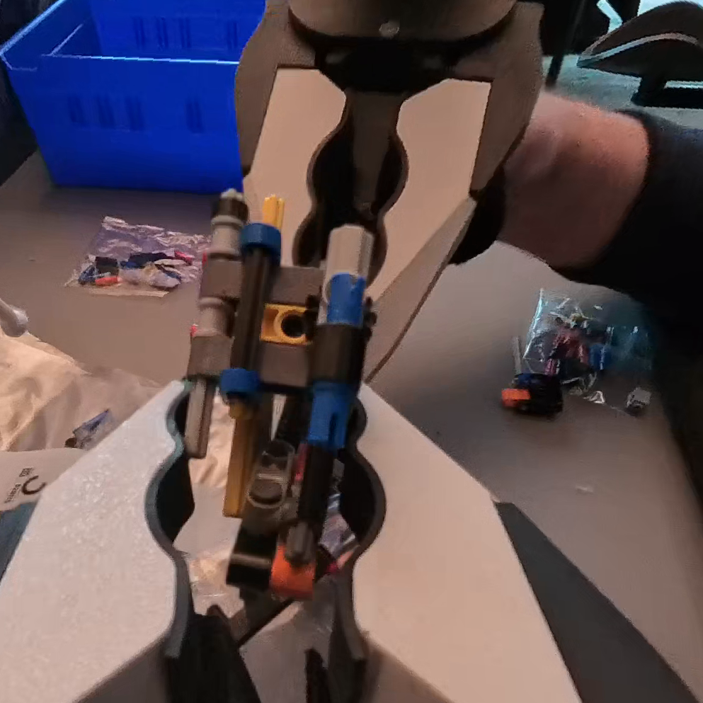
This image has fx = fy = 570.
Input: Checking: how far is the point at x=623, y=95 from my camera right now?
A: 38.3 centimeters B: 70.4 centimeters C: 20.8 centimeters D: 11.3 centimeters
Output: B
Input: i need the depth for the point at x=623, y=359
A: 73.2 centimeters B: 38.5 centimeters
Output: B
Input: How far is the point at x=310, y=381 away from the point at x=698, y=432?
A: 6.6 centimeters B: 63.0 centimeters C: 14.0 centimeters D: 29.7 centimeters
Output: D
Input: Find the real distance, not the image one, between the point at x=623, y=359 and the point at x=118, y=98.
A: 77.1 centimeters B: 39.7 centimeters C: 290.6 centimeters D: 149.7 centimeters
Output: B
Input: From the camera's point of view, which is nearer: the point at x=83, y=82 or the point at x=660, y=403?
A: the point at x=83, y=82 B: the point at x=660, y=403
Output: B
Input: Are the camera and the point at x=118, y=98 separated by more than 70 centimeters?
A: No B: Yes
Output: A
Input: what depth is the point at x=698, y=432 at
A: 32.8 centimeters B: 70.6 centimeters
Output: A
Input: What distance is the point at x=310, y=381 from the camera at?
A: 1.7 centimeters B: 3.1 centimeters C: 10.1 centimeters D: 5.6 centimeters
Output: C
